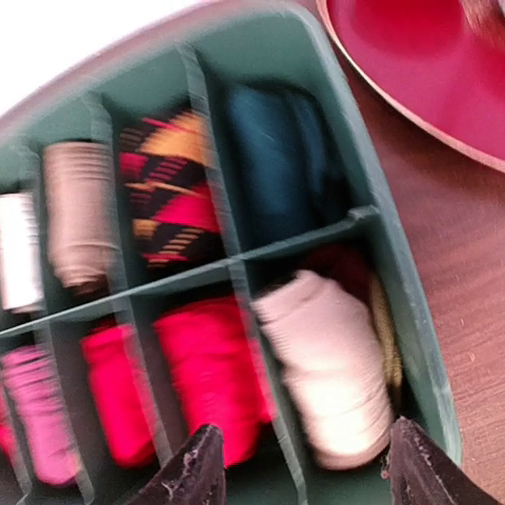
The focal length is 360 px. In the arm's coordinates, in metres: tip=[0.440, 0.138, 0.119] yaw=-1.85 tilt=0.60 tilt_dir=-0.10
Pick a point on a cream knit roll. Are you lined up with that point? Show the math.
Cream knit roll: pixel (319, 330)
Where the gripper would land, going straight down: (320, 403)
Offset right in the image: about 0.001 m
Offset up in the image: about 0.030 m
Image right, in the arm's axes = (cos(yaw), sin(yaw)) = (cos(-1.85), sin(-1.85)) = (-0.276, -0.961)
Image up, in the arm's axes = (-sin(yaw), cos(yaw)) = (0.961, -0.276)
Move = offset right * image right + offset up * image up = 0.001 * (-0.276, -0.961) + 0.030 * (0.961, -0.276) = (0.029, -0.009) m
Target = tip + move = (0.440, 0.138) + (0.029, -0.009) = (0.469, 0.129) m
Length of the move = sqrt(0.029^2 + (-0.009)^2) = 0.030 m
Lined up (within 0.02 m)? 0.030 >= 0.02, so no
